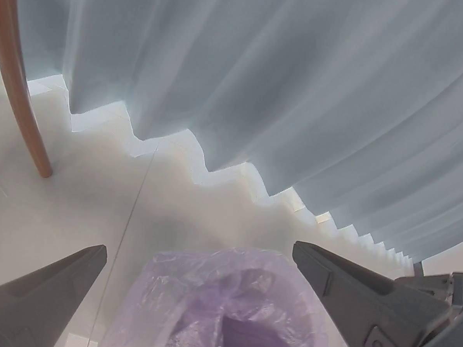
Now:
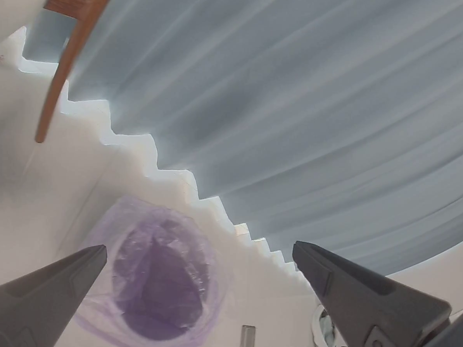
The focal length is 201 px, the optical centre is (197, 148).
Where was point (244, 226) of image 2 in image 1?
[326, 214]
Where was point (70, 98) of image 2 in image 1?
[74, 110]
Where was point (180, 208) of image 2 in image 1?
[248, 213]
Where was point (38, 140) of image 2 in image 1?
[43, 173]
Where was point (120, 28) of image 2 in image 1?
out of view
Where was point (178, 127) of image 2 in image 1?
[224, 110]
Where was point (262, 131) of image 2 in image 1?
[339, 86]
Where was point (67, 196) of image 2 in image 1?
[96, 237]
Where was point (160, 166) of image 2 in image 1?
[211, 168]
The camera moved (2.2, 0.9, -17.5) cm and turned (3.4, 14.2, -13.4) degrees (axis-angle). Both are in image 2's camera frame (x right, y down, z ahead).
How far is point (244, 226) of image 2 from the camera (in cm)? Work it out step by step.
Same point in image 1: (326, 214)
Lens distortion: too large to triangulate
Estimated depth: about 98.2 cm
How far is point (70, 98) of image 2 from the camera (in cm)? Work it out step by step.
Same point in image 1: (74, 110)
Lens distortion: too large to triangulate
Estimated depth: about 50.9 cm
